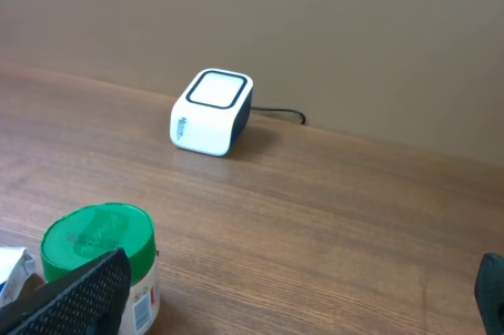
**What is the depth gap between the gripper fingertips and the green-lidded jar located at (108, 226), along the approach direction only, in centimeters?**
about 11.8 centimeters

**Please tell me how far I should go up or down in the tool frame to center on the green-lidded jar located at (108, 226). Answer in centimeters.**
8.1 centimeters down

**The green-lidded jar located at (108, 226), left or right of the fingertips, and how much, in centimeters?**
13.0 centimeters left

